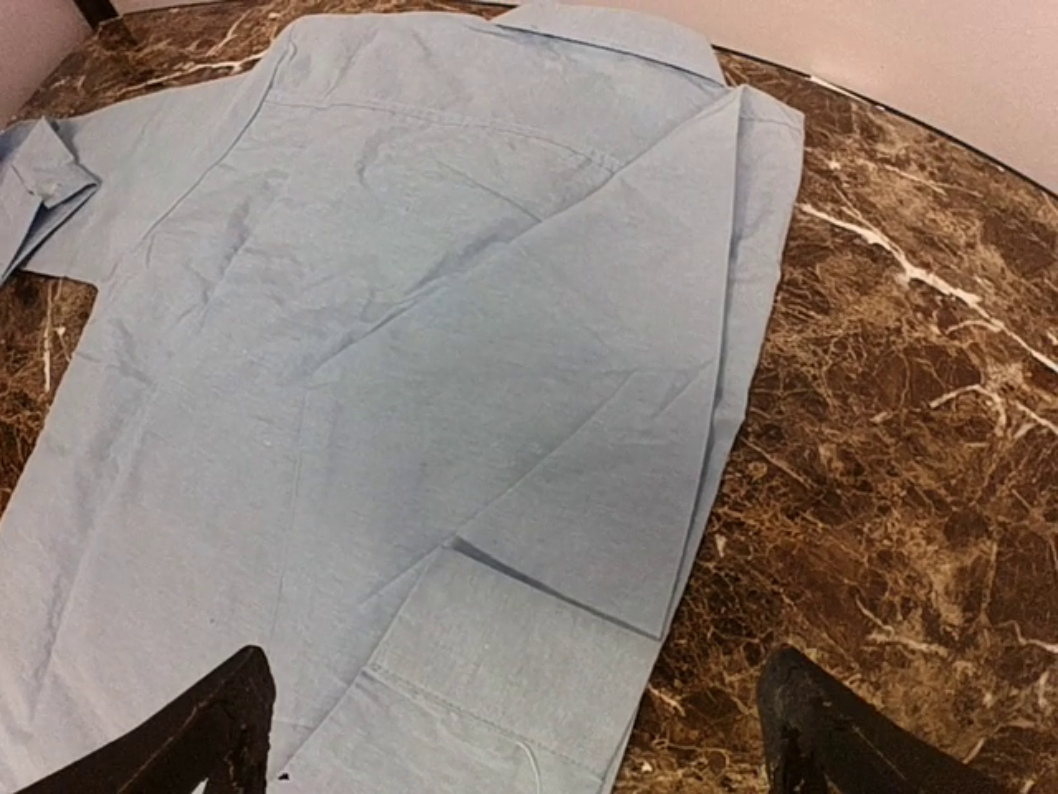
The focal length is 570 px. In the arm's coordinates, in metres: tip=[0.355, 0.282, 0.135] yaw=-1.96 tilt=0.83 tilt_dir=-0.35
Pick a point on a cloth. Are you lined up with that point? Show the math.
Cloth: at (399, 412)
Going straight down, the gripper lands at: (528, 648)
Gap right in the picture ≈ -0.055 m
Gap up in the picture ≈ 0.096 m
Picture right, in the arm's axes = (cos(yaw), sin(yaw)) = (cos(-1.96), sin(-1.96)) = (-0.379, -0.925)
Picture up, in the arm's axes = (-sin(yaw), cos(yaw)) = (0.925, -0.379)
Move = gap right × picture right + gap up × picture up = -0.055 × (-0.379, -0.925) + 0.096 × (0.925, -0.379) = (0.110, 0.014) m
Target = tip + move = (0.355, 0.282) + (0.110, 0.014) = (0.465, 0.296) m
Length of the move = √(0.110² + 0.014²) = 0.111 m
Lined up (within 0.02 m)? 0.111 ≥ 0.02, so no
